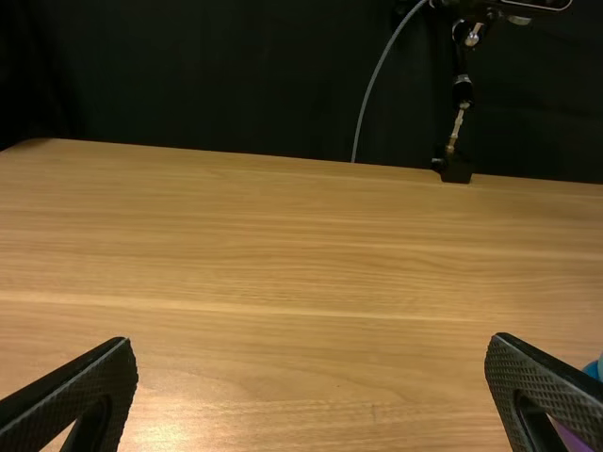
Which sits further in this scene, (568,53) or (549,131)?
(549,131)

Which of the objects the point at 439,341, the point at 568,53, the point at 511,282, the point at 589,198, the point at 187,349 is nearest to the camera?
the point at 187,349

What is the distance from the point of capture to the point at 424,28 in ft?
1.991

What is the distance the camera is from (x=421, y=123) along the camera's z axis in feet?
2.263

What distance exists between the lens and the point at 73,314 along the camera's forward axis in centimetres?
28.4

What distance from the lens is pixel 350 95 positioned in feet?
2.175

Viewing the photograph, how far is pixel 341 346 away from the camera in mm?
284

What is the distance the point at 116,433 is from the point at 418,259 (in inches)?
14.17

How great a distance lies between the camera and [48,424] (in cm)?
5.7

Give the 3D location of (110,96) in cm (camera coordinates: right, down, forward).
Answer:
(-34.6, -22.7, 65.0)

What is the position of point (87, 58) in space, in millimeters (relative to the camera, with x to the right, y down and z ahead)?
(-368, -280, 617)

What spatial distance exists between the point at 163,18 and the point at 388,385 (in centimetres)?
63.0

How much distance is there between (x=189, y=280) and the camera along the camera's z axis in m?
0.331

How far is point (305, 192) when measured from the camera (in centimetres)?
50.5

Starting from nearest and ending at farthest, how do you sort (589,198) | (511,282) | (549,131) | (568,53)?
(511,282), (589,198), (568,53), (549,131)

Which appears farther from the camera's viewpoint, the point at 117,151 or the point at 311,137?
the point at 311,137

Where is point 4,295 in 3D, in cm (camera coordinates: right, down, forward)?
(-24.2, 5.7, 29.3)

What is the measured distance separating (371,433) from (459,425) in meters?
0.060

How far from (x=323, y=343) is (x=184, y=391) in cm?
10.6

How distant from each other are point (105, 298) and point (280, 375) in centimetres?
16.1

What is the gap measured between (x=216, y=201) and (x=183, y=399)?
268mm

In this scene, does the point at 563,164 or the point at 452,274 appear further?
the point at 563,164

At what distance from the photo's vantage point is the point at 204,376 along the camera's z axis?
9.84 inches
